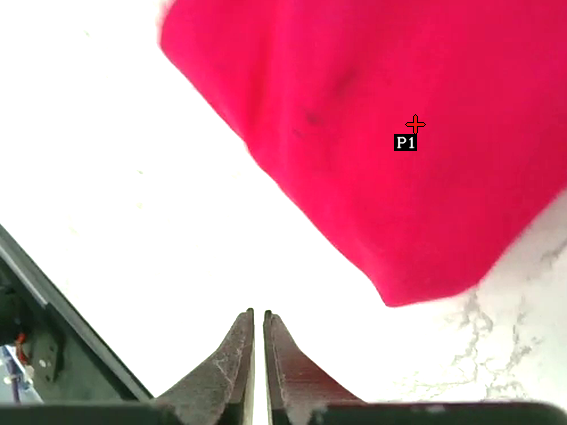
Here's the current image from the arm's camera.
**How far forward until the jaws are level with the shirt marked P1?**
The shirt marked P1: 5.8 centimeters.

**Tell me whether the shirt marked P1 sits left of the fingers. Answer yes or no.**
no

